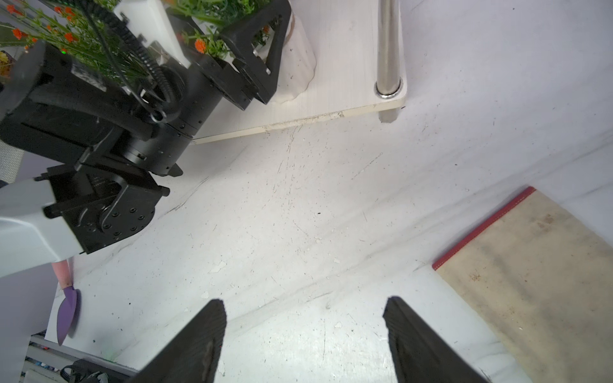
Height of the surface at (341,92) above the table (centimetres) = 6.5
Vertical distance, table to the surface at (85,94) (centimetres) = 23.6
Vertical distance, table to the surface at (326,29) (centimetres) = 6.7
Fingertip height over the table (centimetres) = 20.8
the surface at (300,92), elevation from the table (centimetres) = 7.0
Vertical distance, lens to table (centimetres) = 30.5
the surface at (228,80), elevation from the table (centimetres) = 16.5
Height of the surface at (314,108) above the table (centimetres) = 6.5
